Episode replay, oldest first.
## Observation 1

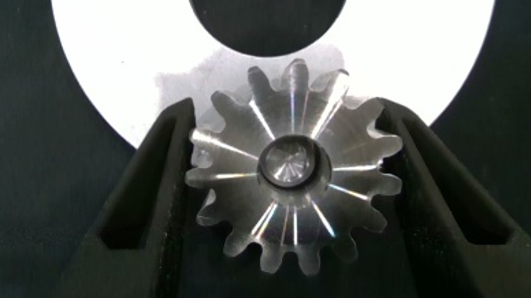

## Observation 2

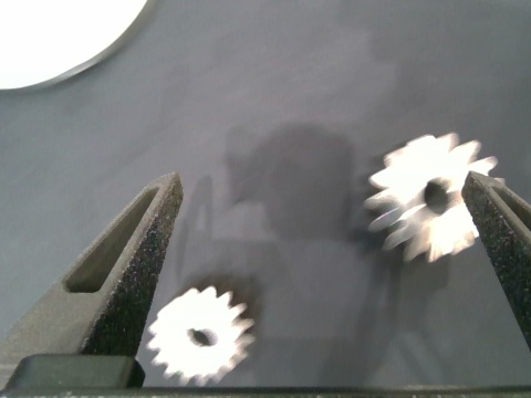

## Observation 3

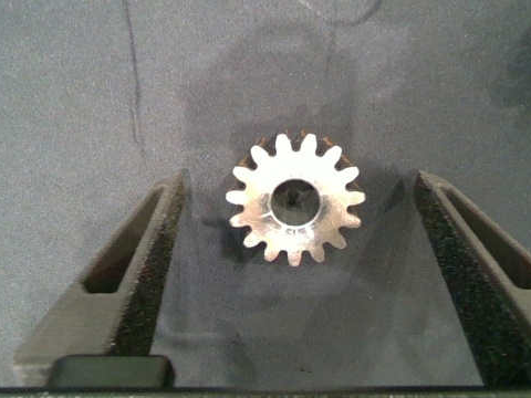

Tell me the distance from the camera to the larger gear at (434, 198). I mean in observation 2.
Approximately 5.6 inches
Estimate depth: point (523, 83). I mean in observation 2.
Approximately 6.1 inches
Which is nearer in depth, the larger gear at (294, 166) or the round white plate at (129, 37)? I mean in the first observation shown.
The larger gear
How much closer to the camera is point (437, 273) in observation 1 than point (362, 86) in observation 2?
3.0 inches
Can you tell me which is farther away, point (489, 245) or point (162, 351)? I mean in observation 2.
Point (162, 351)
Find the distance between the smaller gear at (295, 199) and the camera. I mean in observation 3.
Approximately 4.6 inches
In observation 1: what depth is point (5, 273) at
Approximately 6.1 inches
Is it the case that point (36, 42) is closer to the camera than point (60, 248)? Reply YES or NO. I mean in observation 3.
YES
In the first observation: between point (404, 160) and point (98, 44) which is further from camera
Point (98, 44)
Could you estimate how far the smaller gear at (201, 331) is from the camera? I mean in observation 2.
Approximately 6.5 inches
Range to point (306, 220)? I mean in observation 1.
Approximately 3.9 inches
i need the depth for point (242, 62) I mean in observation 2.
Approximately 6.6 inches
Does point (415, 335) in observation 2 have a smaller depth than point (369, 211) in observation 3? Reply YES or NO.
NO
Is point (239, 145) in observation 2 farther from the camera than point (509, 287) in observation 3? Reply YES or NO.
YES
